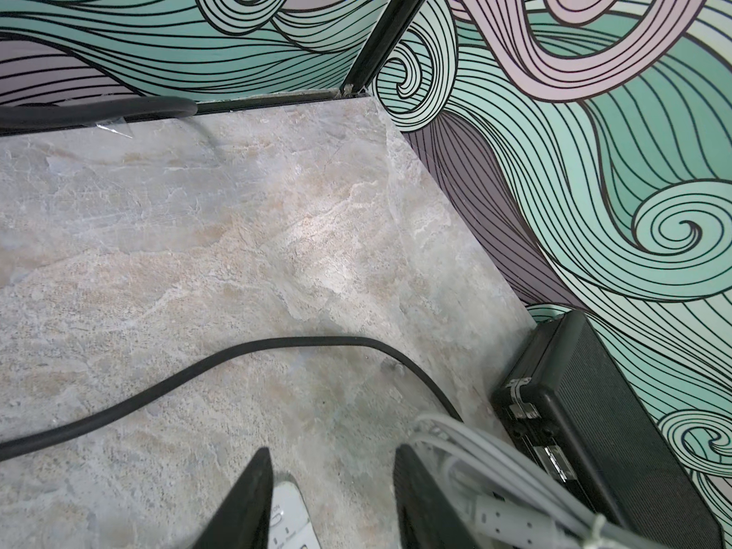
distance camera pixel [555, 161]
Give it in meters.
About 0.447 m.
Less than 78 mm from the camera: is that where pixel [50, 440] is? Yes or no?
No.
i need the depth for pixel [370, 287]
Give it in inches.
About 12.2 in.
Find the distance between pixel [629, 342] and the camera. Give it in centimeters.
About 49.0 cm.
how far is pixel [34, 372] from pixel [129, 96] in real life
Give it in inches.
About 9.6 in.
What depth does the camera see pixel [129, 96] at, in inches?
About 10.5 in.
